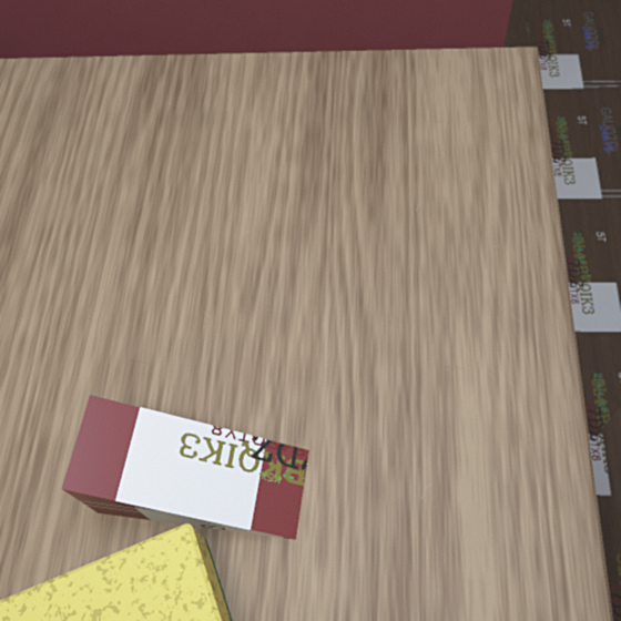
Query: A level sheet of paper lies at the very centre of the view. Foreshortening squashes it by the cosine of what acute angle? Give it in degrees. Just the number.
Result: 28
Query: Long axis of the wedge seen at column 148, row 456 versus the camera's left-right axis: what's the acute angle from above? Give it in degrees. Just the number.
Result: 8
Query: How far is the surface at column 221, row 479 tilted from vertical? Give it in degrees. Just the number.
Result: 64
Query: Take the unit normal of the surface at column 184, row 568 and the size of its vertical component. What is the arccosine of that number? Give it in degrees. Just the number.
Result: 0
